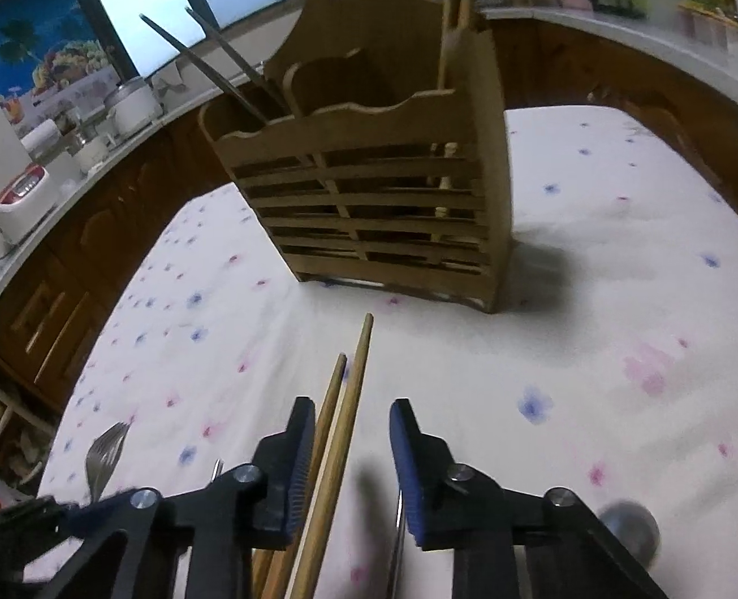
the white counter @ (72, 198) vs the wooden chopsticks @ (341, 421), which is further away white counter
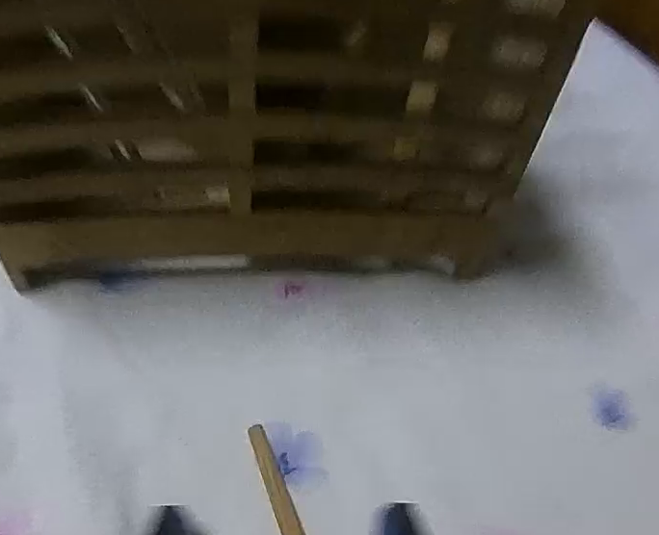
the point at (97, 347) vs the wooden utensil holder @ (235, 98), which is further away point at (97, 347)
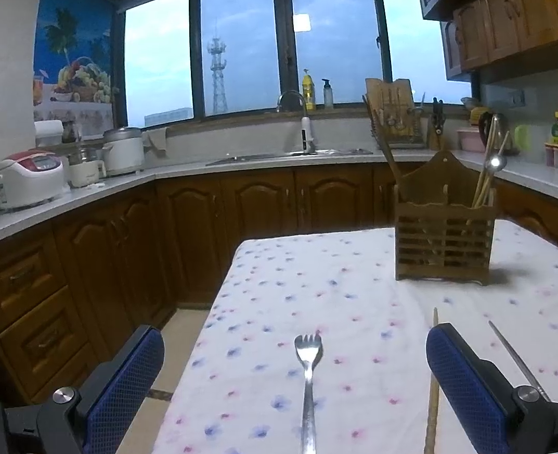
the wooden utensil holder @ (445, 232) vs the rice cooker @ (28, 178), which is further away rice cooker
